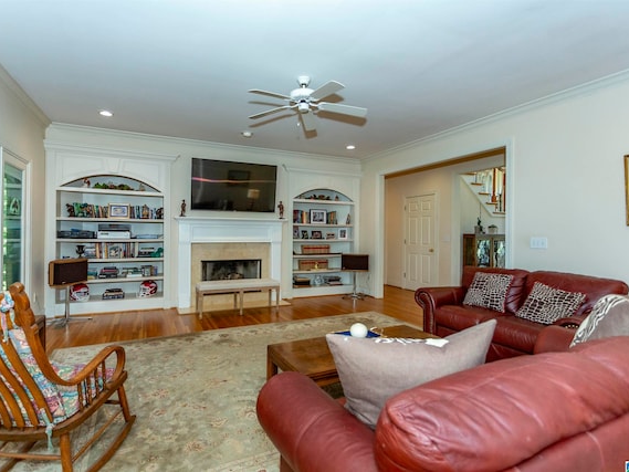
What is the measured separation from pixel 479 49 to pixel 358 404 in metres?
2.75

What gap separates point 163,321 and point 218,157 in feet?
8.69

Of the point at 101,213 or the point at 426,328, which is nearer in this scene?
the point at 426,328

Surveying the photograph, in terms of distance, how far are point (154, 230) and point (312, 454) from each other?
5106 mm

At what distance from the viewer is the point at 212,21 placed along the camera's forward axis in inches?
87.9

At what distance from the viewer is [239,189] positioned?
17.8 feet

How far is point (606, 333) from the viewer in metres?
1.40

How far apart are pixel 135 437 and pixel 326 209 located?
534 cm

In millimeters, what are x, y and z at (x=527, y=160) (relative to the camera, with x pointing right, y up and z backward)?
(2352, 834, -3845)

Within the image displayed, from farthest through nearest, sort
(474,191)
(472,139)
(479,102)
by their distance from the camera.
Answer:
(474,191)
(472,139)
(479,102)

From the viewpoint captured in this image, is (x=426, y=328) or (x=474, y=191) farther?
(x=474, y=191)

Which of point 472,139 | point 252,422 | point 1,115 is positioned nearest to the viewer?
point 252,422

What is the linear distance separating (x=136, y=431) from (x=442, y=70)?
3554mm

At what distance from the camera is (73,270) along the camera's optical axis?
13.4ft

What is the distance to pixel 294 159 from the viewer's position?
6.04 meters

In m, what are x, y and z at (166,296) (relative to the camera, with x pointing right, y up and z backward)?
(-2.27, -0.93, -5.04)

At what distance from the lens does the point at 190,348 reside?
3353mm

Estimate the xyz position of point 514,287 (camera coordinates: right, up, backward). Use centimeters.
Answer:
(197, -51, -342)

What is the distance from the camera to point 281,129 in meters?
4.63

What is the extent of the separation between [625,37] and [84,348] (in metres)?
5.30

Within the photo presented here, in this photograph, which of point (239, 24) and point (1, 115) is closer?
point (239, 24)

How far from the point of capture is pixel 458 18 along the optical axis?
2.26 meters

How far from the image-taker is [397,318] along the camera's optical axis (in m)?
4.83
